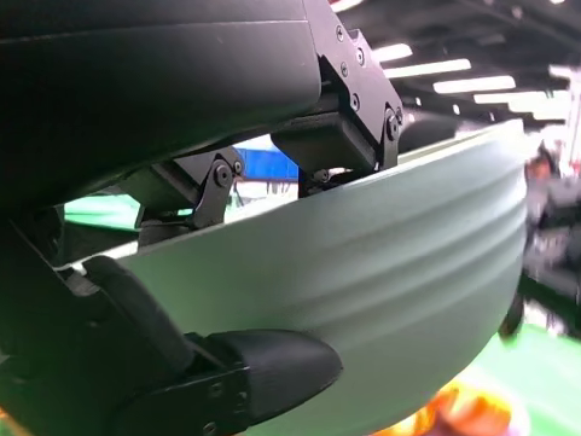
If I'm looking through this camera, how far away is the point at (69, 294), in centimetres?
roughly 7 cm
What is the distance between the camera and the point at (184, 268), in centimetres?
roughly 10 cm
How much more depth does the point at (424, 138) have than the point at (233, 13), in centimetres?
roughly 204 cm
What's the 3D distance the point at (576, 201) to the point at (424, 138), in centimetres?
roughly 186 cm
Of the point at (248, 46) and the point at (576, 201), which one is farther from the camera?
the point at (576, 201)
